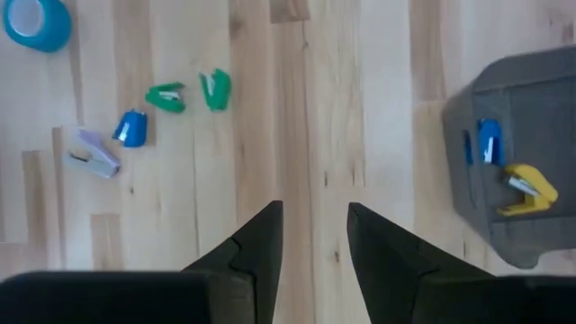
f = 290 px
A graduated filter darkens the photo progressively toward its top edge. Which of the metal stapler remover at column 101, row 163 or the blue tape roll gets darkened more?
The blue tape roll
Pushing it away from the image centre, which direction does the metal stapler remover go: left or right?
Left
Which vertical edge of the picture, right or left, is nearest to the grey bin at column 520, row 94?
Right
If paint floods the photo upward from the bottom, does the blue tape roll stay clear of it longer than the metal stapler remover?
Yes
